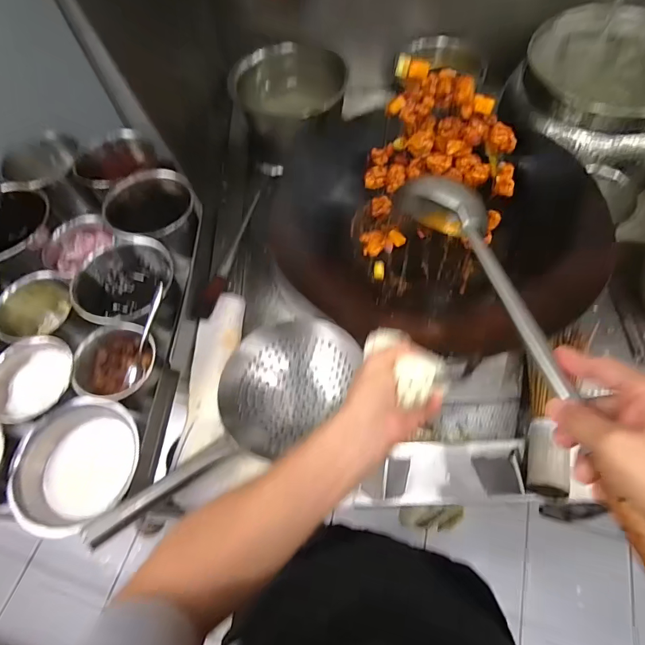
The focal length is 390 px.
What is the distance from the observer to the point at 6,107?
788 mm

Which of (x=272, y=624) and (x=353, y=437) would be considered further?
(x=272, y=624)

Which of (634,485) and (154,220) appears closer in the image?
(634,485)

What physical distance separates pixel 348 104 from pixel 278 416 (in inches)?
31.70

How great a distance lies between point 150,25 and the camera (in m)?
0.673

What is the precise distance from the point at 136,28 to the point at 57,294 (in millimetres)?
462

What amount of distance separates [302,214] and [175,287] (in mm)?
268

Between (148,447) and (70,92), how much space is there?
867 millimetres

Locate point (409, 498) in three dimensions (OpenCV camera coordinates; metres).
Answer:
(0.123, 0.250, 0.539)

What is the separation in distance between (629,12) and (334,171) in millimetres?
656

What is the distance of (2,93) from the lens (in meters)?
0.779

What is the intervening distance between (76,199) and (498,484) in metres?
0.928

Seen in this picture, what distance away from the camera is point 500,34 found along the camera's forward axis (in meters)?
1.027

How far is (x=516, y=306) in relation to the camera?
38.5cm

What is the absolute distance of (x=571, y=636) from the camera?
1.020 metres

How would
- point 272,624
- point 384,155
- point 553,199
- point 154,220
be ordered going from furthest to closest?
1. point 154,220
2. point 384,155
3. point 553,199
4. point 272,624

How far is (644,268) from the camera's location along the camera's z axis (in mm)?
643

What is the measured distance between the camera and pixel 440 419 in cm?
63.1

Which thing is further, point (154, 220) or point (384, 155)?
point (154, 220)

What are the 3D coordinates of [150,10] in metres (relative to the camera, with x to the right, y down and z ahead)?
(-0.282, -0.509, 0.661)

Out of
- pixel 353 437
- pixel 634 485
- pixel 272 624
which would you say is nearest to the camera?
pixel 634 485

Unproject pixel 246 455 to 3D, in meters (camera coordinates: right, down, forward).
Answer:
(-0.109, 0.192, 0.553)

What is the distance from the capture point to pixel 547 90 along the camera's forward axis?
732 millimetres
